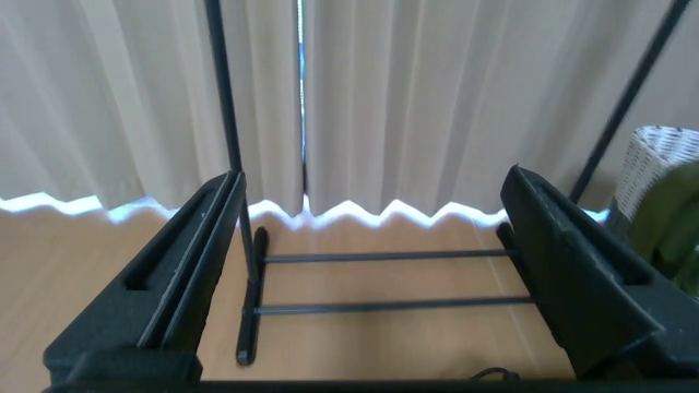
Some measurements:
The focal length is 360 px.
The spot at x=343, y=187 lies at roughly 110.5 centimetres from the camera.
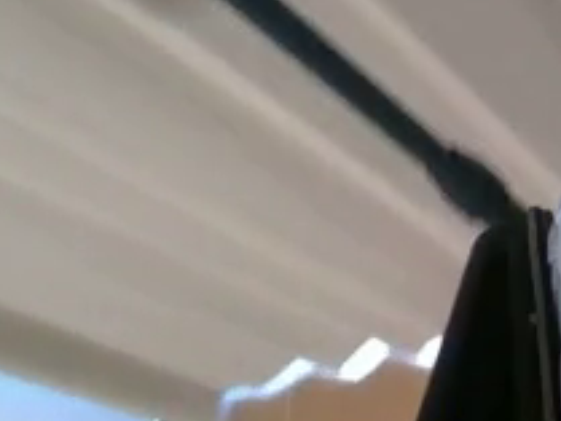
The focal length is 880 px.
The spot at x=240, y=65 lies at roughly 89.0 centimetres from the camera.
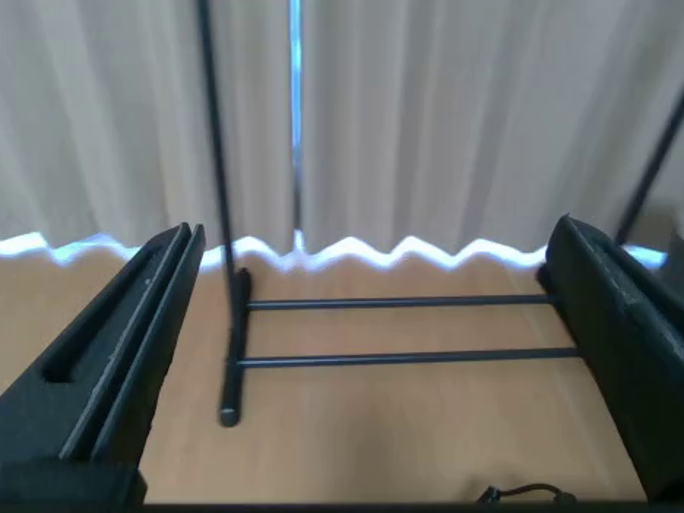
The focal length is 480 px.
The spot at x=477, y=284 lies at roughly 117.3 centimetres from the camera.
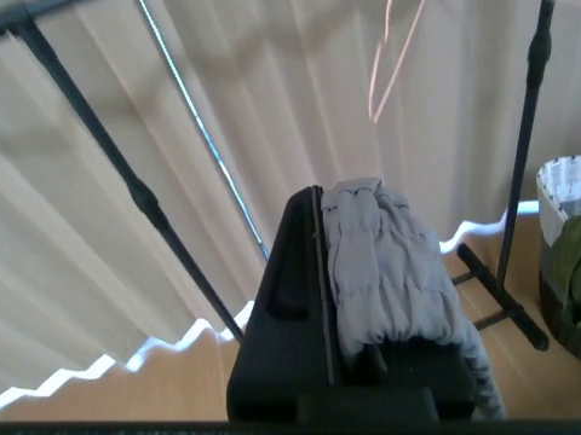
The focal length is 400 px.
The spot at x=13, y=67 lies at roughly 70.9 centimetres from the camera.
